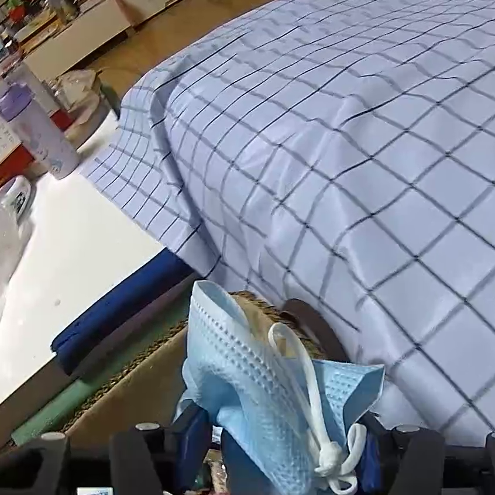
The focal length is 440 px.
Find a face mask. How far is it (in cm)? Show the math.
Location: (288, 408)
Edges: (186, 388), (365, 432)
Apparent size = √((365 - 186)² + (432 - 388)²) = 184 px
Actual size ≈ 5.4 cm
Depth = focal length × actual size / apparent size = 440 × 5.4 / 184 = 12.9 cm
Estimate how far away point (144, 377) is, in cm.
35.0
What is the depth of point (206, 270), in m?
0.44
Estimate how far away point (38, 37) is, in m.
1.94
